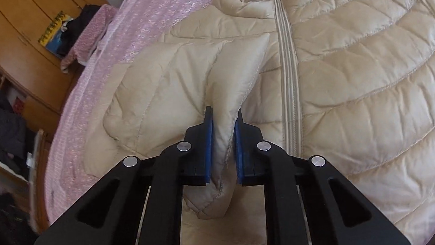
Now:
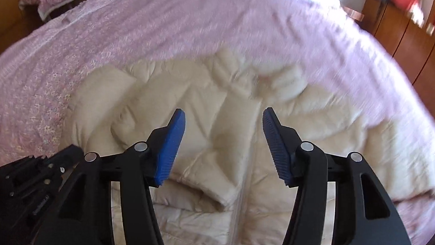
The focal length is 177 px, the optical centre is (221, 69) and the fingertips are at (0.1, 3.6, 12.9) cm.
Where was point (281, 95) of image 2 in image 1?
out of view
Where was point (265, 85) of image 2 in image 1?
out of view
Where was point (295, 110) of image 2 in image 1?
out of view
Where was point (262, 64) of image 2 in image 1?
out of view
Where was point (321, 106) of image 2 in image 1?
out of view
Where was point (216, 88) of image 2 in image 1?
[229, 21]
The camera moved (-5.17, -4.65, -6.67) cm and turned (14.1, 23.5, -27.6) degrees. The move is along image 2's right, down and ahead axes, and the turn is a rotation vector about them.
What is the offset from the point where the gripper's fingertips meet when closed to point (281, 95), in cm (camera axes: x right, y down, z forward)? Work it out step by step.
In image 1: out of view, so can't triangulate
Depth: about 27.4 cm
Right of the camera: about 9.7 cm
Down from the camera: about 4.3 cm
From the fingertips = (right, down, depth) - fingertips = (9.7, 4.3, 27.4) - (0.1, 3.6, 12.9) = (9.6, 0.7, 14.5) cm
Would closing now pinch that exact spot? no
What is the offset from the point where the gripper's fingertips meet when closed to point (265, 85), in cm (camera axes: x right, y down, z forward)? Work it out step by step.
In image 1: out of view, so can't triangulate
Depth: about 29.4 cm
Right of the camera = (x - centre x) * depth / focal length = (265 - 221) * 29.4 / 177 = 7.3 cm
Down from the camera = (y - centre y) * depth / focal length = (85 - 69) * 29.4 / 177 = 2.7 cm
From the fingertips = (right, down, depth) - fingertips = (7.3, 2.7, 29.4) - (0.1, 3.6, 12.9) = (7.2, -0.9, 16.5) cm
Would closing now pinch that exact spot? no
